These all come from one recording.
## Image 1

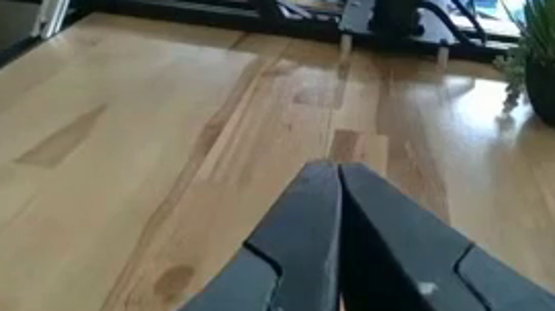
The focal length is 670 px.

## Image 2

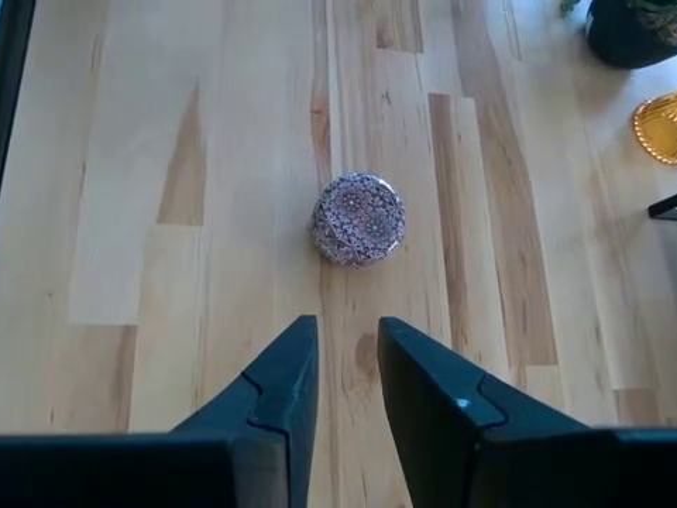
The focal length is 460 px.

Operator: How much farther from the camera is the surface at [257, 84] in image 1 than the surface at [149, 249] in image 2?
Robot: 32.3cm
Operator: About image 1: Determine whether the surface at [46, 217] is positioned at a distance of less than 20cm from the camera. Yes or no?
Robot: no
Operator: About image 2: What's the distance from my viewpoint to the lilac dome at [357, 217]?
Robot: ~30.7cm
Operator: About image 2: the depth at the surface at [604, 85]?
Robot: ~45.5cm
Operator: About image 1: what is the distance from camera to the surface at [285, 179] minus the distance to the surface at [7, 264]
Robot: ~10.4cm
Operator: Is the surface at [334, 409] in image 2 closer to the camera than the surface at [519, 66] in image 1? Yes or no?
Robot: yes
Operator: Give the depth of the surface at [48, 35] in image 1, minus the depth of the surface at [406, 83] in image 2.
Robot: 30.2cm
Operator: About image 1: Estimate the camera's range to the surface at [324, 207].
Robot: ~8.7cm
